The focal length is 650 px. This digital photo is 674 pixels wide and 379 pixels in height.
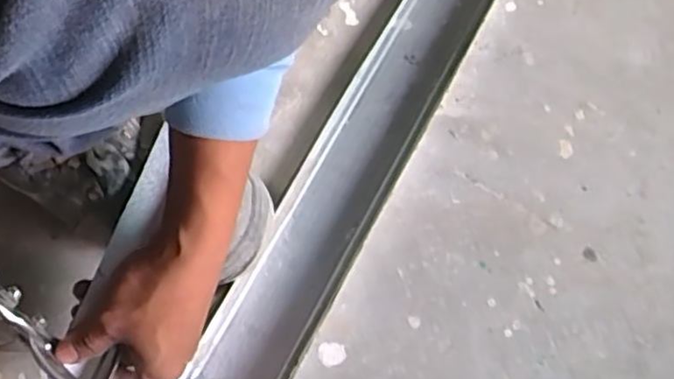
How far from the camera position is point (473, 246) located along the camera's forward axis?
584 millimetres

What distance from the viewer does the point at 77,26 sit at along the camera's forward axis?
0.470 ft

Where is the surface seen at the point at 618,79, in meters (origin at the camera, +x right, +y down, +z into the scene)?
(0.265, -0.105, 0.686)

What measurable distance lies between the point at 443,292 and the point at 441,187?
0.10m

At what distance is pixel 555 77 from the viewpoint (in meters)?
0.67

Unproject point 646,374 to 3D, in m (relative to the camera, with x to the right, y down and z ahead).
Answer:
(0.247, 0.152, 0.570)

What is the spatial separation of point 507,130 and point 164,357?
390mm

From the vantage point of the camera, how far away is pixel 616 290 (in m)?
0.59

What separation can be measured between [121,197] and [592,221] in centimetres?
40.7

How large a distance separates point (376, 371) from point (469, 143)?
0.751ft

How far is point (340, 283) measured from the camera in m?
0.56

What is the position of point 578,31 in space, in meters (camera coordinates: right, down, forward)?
(0.232, -0.155, 0.700)

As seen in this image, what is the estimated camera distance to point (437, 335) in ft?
1.80

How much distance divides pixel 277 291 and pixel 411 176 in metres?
0.16

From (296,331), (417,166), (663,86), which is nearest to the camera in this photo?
(296,331)

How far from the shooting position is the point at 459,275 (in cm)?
57.1

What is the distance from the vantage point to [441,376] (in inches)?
21.06

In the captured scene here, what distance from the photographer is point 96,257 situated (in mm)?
525

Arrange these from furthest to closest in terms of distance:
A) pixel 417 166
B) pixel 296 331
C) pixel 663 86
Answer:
pixel 663 86
pixel 417 166
pixel 296 331

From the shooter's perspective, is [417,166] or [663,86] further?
[663,86]

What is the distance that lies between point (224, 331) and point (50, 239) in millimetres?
168

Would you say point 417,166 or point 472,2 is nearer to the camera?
point 417,166
